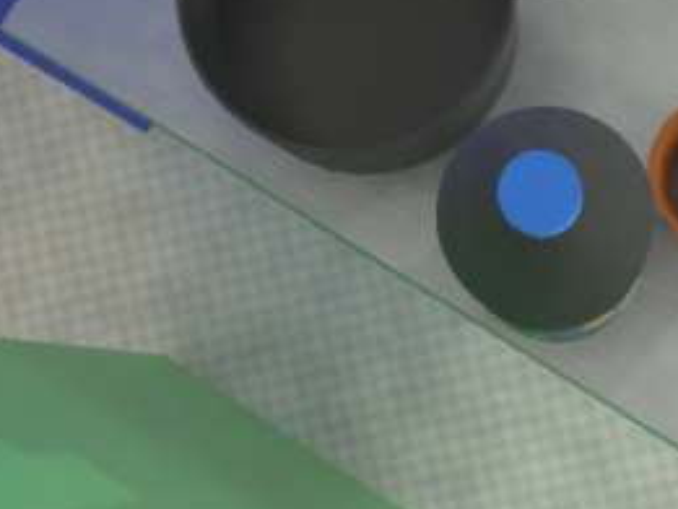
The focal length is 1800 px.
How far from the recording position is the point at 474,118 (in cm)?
92.5

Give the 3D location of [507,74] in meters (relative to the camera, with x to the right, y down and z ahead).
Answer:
(0.089, -0.095, 0.946)

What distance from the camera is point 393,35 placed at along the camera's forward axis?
96.8cm

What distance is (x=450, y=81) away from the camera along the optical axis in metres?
0.96

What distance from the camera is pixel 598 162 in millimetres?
688

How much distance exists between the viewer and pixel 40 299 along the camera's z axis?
1.90m

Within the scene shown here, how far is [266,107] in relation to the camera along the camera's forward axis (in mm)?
975

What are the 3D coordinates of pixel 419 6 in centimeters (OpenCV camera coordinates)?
(4.3, -13.4, 96.8)

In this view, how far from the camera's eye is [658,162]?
0.88 metres

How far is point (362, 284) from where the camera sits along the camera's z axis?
6.087 ft
